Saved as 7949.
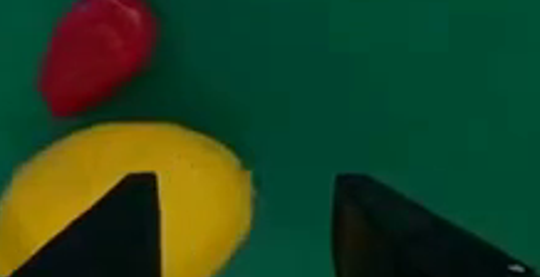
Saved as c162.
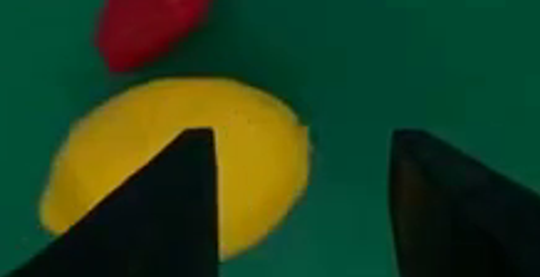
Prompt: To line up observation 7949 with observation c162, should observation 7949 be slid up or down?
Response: up

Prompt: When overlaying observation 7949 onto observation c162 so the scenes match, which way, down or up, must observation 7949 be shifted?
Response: up

